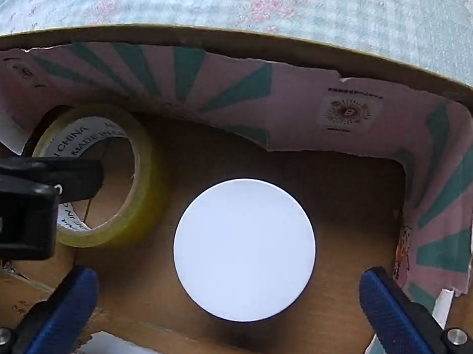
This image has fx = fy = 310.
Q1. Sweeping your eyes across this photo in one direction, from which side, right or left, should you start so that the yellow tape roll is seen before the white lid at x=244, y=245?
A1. left

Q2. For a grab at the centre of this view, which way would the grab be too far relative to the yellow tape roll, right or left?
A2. right

